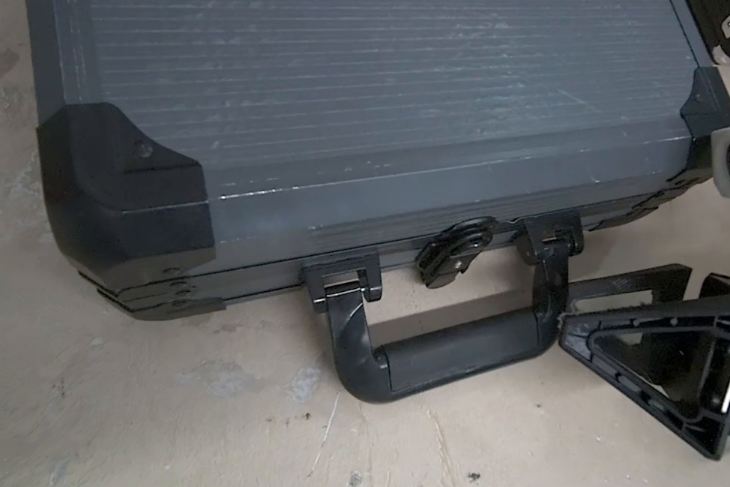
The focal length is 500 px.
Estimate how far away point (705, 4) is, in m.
0.42
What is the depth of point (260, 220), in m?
0.18
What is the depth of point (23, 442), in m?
0.21
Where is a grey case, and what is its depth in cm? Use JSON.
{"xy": [364, 40], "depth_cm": 20.2}
